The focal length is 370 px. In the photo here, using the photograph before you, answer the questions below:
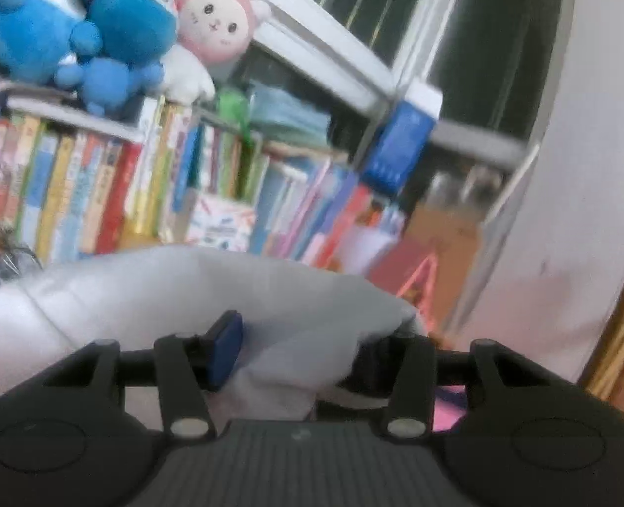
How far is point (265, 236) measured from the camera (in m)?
0.659

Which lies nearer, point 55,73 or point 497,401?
point 497,401

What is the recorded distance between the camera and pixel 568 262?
0.643 metres

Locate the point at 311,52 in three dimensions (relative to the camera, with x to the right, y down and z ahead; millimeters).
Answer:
(1, -448, 737)

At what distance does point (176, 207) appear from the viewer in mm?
560

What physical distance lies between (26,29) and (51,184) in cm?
20.8

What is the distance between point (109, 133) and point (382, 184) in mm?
585

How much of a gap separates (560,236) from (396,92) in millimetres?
577

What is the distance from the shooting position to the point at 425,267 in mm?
683

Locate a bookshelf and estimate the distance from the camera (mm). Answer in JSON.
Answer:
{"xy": [79, 198], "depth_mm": 421}

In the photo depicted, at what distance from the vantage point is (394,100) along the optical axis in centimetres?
88.3

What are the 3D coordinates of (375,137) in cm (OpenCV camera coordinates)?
(15.7, -28.1, 85.4)

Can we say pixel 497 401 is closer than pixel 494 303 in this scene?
Yes

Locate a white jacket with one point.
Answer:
(128, 297)

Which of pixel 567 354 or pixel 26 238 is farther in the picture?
pixel 567 354

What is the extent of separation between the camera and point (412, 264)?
2.245ft

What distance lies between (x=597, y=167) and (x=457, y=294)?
1.433 feet

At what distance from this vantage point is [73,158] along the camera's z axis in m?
0.395

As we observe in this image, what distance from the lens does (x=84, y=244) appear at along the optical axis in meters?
0.446
